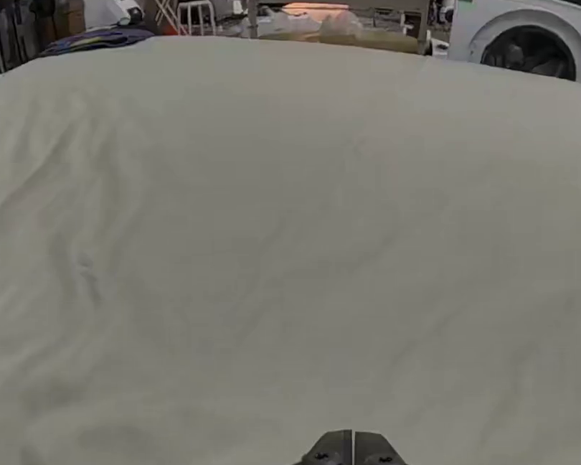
> Give me the range from the camera to pixel (306, 247). Report lengths in mm. A rough figure will do.
~280mm
> Length of the straight line joining pixel (534, 334) and pixel (186, 255), in mm? A rough figure will do.
~231mm
> Say the depth of pixel (407, 166). Report lengths in mm. A rough figure will do.
~371mm
> I'm wondering how far pixel (306, 247) is from pixel (194, 22). Report lengths in mm. A rough figure will do.
~4705mm
> Camera-to-pixel (186, 255) range, in mm? A rough figure will do.
~277mm
